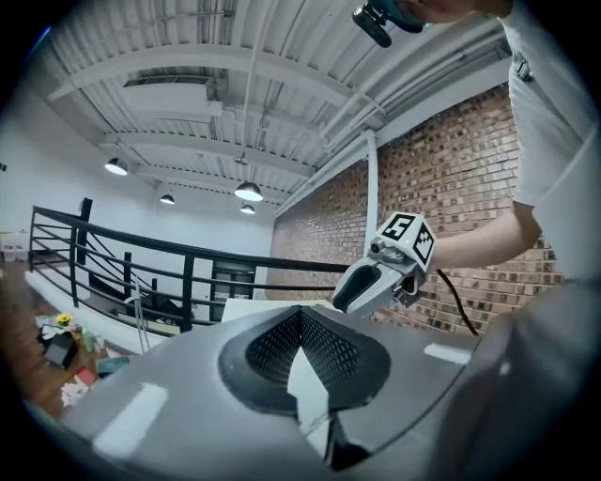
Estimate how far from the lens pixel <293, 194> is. 3.750 m
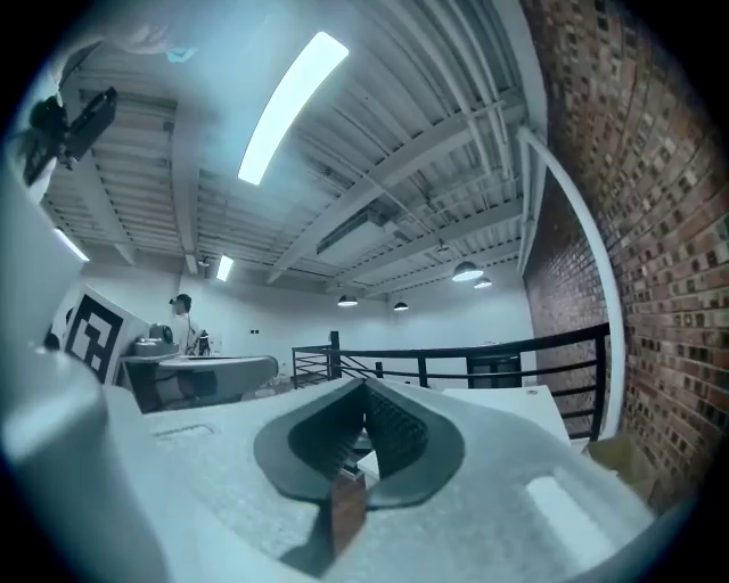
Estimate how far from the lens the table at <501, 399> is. 0.659 m
